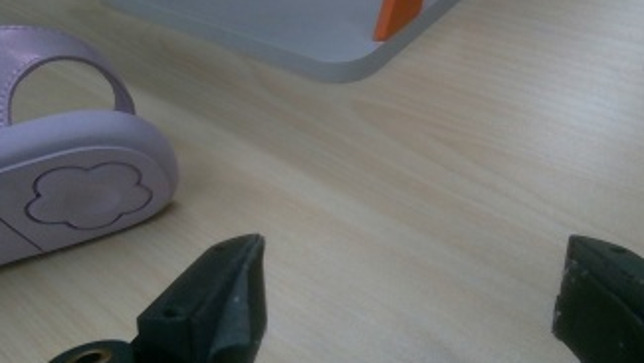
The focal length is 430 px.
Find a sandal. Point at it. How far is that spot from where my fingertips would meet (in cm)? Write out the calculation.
Where the fingertips would meet: at (406, 255), depth ≈ 11.2 cm
Sandal: at (64, 175), depth ≈ 13.4 cm
Forward = object depth − fingertip depth = 13.4 − 11.2 = 2.2 cm
Right of the fingertips ≈ -10.5 cm
Down from the fingertips ≈ -2.4 cm
Distance = √(forward² + right² + down²) = √(2.2² + (-10.5)² + (-2.4)²) = 11.0 cm
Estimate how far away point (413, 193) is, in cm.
17.7
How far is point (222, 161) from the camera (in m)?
0.193
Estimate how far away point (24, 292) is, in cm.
15.6
